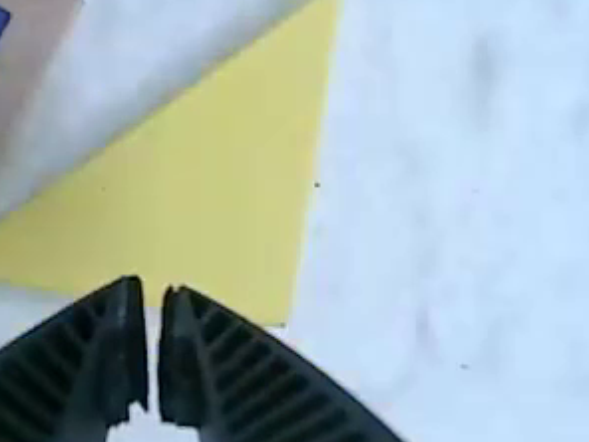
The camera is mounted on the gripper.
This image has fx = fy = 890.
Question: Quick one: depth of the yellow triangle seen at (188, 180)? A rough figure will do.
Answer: roughly 17 cm

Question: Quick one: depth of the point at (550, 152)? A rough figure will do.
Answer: roughly 18 cm

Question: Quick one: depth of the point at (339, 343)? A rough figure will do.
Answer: roughly 18 cm

